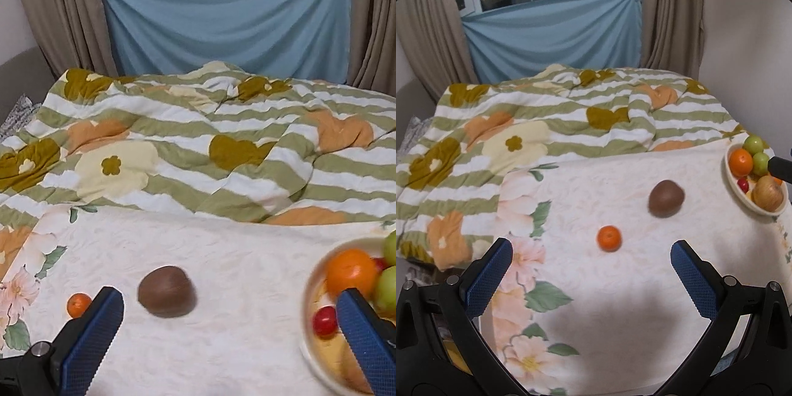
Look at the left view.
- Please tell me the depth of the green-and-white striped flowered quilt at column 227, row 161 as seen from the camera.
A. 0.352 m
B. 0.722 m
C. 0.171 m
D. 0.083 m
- B
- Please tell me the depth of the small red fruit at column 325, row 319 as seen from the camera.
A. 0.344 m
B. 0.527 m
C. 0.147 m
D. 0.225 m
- D
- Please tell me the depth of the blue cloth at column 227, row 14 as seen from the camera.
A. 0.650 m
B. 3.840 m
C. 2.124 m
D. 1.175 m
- D
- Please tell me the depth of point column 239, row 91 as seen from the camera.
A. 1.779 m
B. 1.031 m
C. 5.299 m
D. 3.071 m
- B
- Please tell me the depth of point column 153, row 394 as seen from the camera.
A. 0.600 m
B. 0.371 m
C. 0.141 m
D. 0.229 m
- D
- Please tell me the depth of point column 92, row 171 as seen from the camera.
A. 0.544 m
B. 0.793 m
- B
